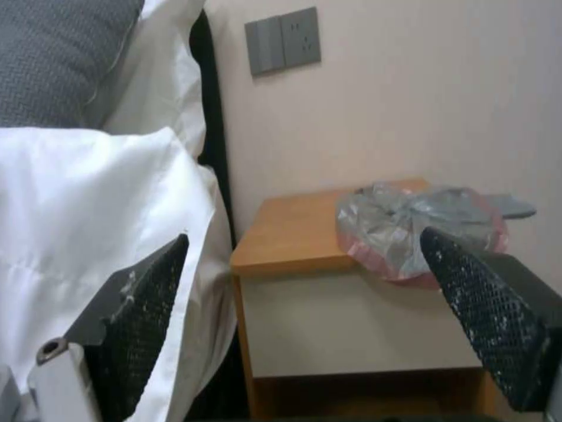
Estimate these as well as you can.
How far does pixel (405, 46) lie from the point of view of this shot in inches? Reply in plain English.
The camera sees pixel (405, 46) at a depth of 25.1 in.
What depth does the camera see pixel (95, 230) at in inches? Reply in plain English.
From the viewpoint of this photo, pixel (95, 230) is 6.6 in away.
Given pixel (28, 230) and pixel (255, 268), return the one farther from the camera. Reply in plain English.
Comparing how far pixel (28, 230) and pixel (255, 268) are from the camera, the farther is pixel (255, 268).
